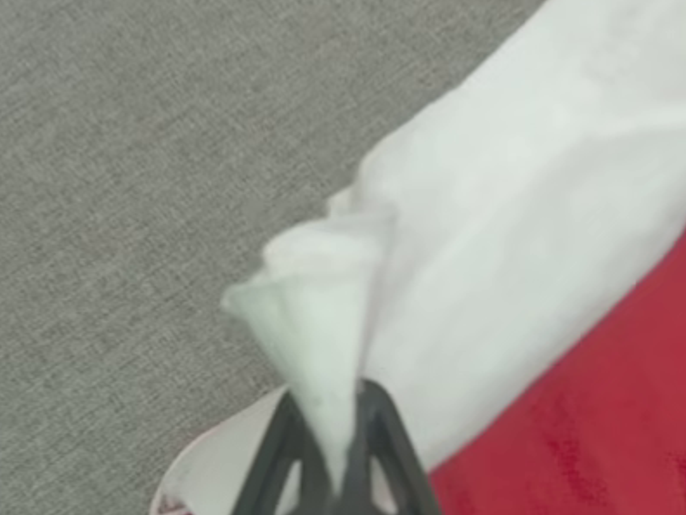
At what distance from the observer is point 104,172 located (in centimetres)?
22.9

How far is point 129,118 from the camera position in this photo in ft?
0.78

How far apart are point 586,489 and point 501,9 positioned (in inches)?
5.20

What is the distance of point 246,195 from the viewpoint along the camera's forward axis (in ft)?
0.73

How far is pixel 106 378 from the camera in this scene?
0.665ft

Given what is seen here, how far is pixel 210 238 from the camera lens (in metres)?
0.22

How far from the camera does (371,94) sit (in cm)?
23.3

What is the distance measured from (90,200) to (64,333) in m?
0.04

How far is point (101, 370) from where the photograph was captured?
0.20m

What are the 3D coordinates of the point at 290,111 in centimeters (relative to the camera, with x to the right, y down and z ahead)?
(-1.4, -3.9, 23.3)

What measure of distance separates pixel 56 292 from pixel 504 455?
0.12 meters

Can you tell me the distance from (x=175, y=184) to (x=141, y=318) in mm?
38

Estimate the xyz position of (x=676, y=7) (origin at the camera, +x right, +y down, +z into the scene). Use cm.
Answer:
(5.6, -4.2, 14.9)

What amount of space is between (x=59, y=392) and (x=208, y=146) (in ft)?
0.25

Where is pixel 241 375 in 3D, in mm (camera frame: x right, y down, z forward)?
(-24, 28, 201)

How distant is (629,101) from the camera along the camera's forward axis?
0.484ft

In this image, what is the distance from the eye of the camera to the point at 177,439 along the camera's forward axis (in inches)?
7.67
